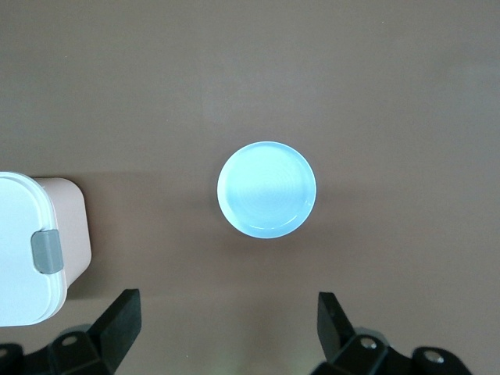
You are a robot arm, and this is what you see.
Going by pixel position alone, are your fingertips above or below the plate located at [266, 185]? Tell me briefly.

In the 2D image, the fingertips are below the plate located at [266, 185].

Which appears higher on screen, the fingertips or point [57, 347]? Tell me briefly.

The fingertips are higher in the image.

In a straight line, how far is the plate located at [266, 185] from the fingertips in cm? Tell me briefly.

Close to 42.4 cm.

